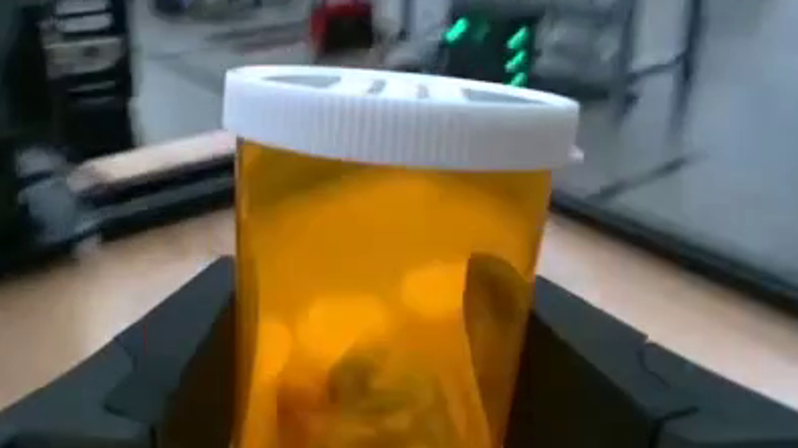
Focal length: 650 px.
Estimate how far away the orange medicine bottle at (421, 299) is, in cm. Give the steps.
Physical size ≈ 3.7 cm
Edges: (237, 298), (532, 301)
Apparent size = sqrt((532 - 237)^2 + (301 - 298)^2) = 295 px
Depth = focal length * physical size / apparent size = 650 * 3.7 / 295 = 8.2 cm
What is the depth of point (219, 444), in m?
0.078
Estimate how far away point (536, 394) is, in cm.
8.2
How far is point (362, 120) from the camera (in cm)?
7.0
